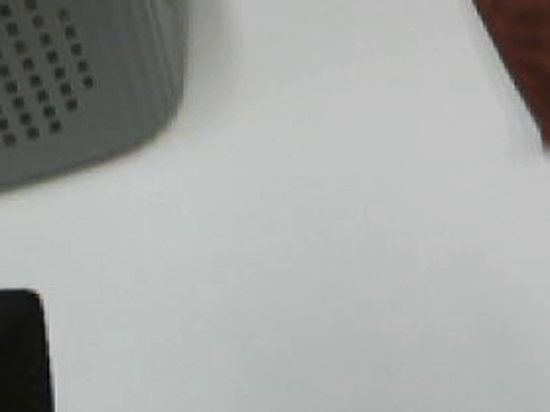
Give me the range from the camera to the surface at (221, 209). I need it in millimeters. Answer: Around 466 mm.
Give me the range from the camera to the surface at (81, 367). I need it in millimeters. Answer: Around 427 mm.
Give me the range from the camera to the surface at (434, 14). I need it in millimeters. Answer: Around 524 mm.
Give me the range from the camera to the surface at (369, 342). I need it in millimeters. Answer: Around 416 mm.
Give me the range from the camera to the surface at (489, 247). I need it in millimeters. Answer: Around 435 mm.
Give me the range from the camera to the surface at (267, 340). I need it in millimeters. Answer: Around 423 mm.
